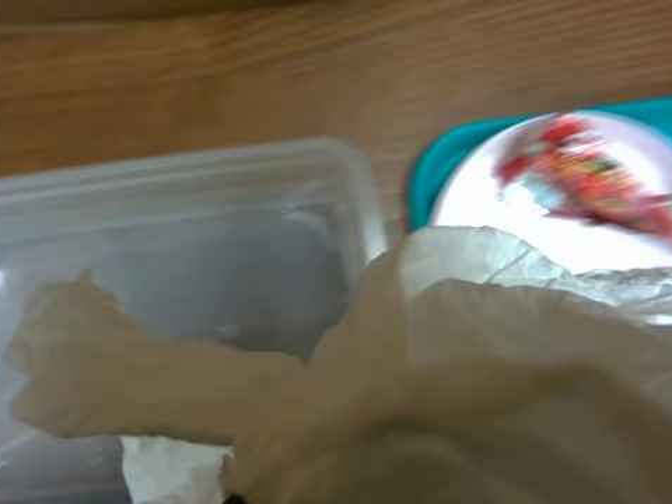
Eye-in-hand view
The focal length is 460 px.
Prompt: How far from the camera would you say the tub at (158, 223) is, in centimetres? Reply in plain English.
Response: From the lens, the tub at (158, 223) is about 31.8 centimeters away.

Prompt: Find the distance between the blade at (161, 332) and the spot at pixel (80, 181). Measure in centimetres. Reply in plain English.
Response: I don't see any blade in this image.

